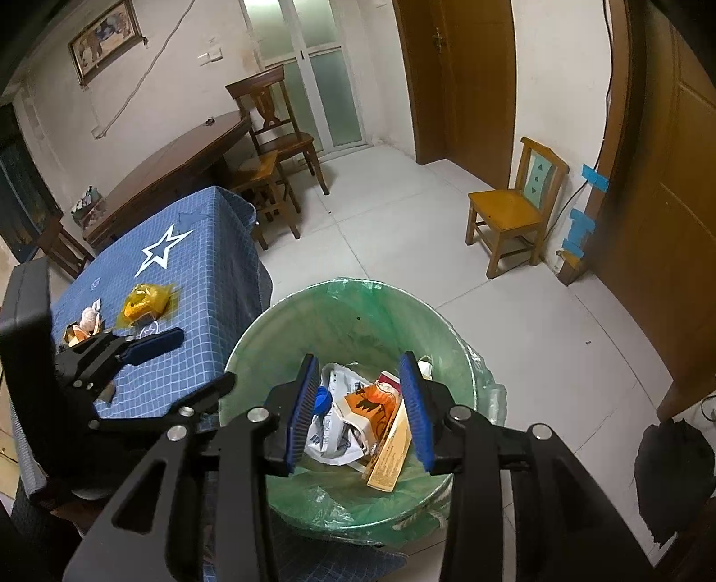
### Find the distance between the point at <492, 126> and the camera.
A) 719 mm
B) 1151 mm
B

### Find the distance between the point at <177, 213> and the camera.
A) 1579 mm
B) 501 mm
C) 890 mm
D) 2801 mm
B

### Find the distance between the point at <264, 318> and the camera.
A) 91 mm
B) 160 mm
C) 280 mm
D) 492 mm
C

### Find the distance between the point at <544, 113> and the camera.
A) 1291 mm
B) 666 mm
B

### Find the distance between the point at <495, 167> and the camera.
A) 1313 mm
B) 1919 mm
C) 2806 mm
A

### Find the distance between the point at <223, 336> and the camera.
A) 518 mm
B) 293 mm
B

